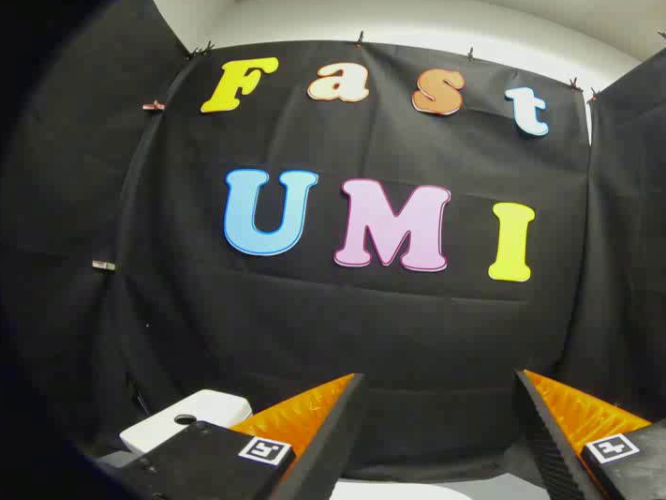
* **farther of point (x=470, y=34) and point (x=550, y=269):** point (x=470, y=34)
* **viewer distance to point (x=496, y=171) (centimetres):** 95.2
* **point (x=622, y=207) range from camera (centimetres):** 68.8
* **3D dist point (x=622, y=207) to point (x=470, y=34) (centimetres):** 125.1
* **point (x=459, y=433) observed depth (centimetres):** 84.9
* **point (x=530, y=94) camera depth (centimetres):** 97.8
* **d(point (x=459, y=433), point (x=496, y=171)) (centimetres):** 112.0
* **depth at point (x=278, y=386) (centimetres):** 93.2
